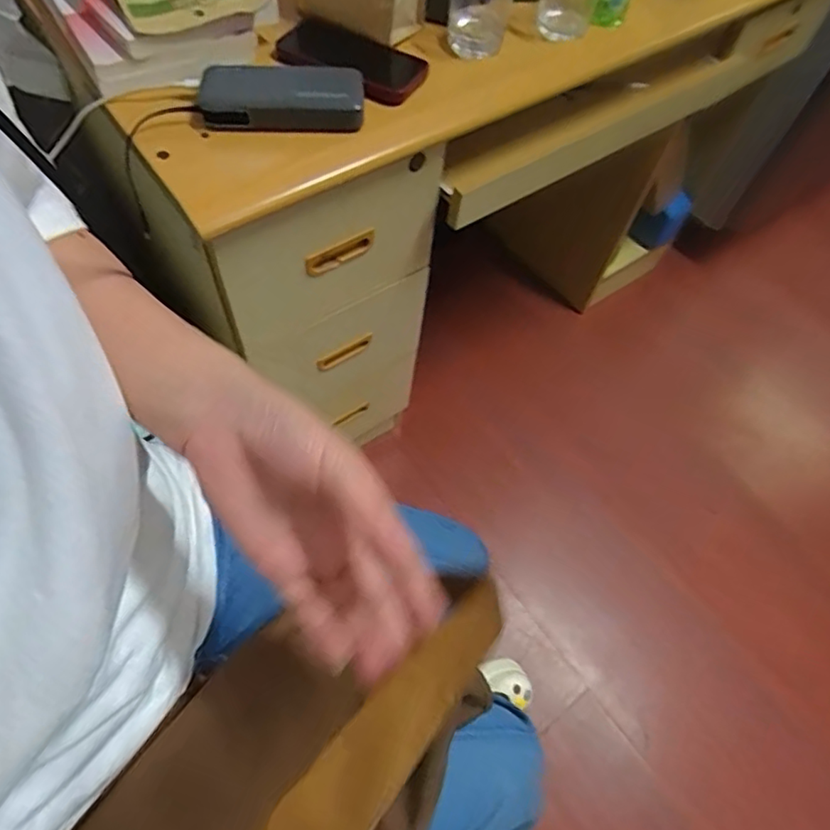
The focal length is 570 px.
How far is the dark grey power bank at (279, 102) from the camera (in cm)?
58.9
